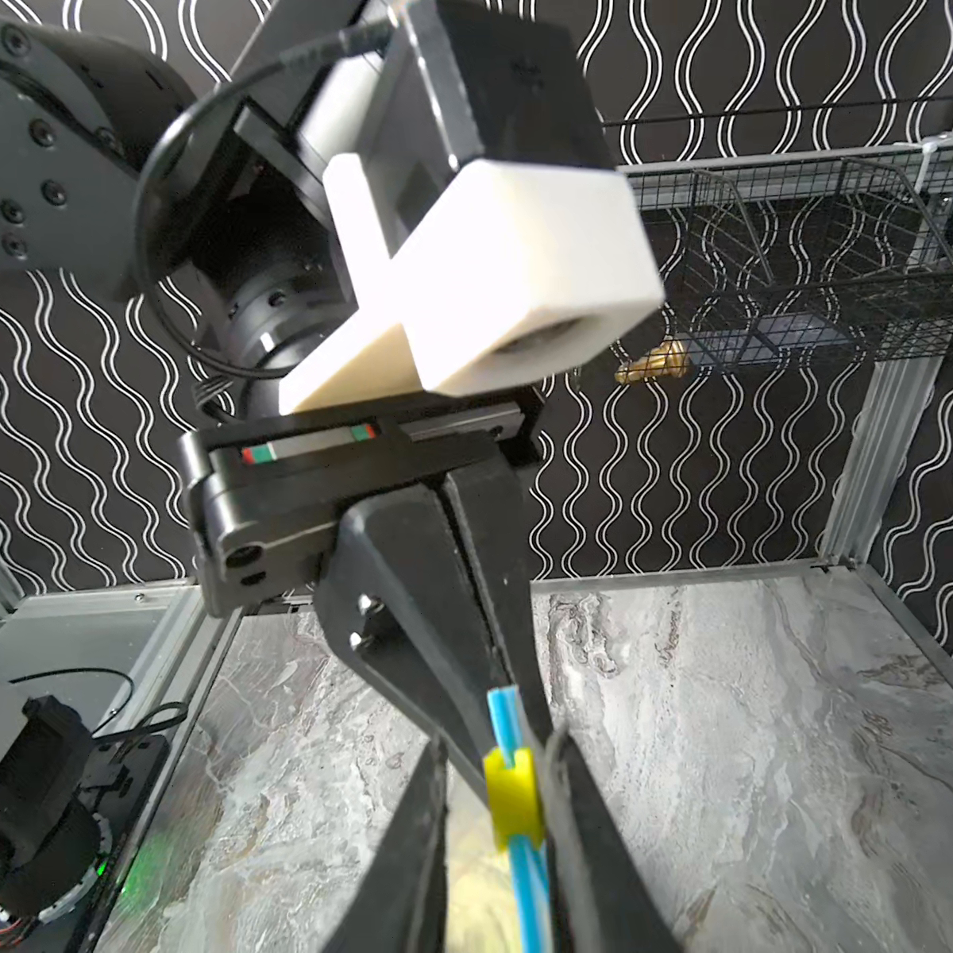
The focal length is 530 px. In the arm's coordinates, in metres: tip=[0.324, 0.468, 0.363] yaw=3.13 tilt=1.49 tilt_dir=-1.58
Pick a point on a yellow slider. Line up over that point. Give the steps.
Yellow slider: pixel (511, 796)
Where the gripper would land: below the image
Offset right in the image ≈ 0.004 m
Offset up in the image ≈ -0.007 m, ignoring height (the point only appears above the landing spot because of the viewpoint)
Image right, in the arm's axes = (cos(yaw), sin(yaw)) = (cos(3.13), sin(3.13)) = (-1.000, 0.012)
Image up, in the arm's axes = (-sin(yaw), cos(yaw)) = (-0.012, -1.000)
Move = offset right * image right + offset up * image up = 0.004 * (-1.000, 0.012) + (-0.007) * (-0.012, -1.000) = (-0.004, 0.007) m
New position = tip + move = (0.324, 0.468) + (-0.004, 0.007) = (0.320, 0.475) m
Length of the move = sqrt((-0.004)^2 + 0.007^2) = 0.008 m
Already lined up (within 0.02 m)? 0.008 < 0.02, so yes
